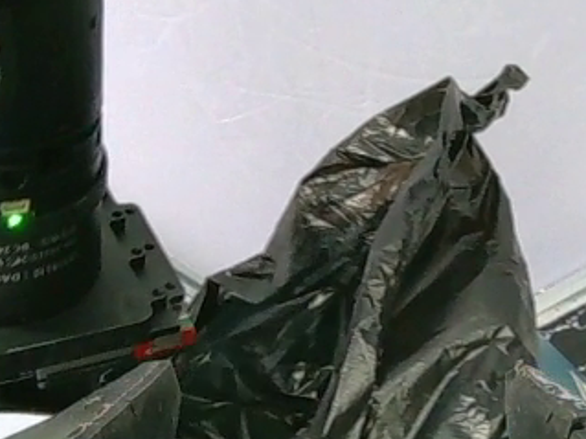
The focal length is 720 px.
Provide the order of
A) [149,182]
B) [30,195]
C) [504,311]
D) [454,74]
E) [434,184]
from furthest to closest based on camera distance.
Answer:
[149,182], [454,74], [434,184], [504,311], [30,195]

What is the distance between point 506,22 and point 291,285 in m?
0.33

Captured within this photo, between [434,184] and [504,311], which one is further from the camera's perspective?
[434,184]

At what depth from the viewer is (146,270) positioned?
0.784 ft

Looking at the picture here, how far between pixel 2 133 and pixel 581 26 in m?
0.42

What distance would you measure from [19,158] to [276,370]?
106 millimetres

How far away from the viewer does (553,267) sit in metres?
0.58

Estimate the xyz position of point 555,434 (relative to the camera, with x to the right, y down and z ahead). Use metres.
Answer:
(0.043, 0.035, 0.112)

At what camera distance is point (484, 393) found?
18.3 centimetres

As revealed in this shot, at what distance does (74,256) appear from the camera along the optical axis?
20.4 centimetres

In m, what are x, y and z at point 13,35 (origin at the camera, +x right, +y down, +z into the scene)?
(-0.056, -0.037, 0.153)

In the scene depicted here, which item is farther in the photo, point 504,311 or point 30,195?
point 504,311

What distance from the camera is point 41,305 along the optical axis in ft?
0.67

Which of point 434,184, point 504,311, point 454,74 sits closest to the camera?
point 504,311

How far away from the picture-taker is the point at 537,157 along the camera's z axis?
0.54 metres

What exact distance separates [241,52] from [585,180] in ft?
0.92

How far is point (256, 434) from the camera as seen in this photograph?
0.766ft

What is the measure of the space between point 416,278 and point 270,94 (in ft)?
1.13

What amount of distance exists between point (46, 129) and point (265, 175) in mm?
411

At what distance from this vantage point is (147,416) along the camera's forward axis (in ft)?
0.43

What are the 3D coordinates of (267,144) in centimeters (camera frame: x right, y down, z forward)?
(-1.9, -5.7, 56.4)

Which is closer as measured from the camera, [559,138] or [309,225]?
[309,225]

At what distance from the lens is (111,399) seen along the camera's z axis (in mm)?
121
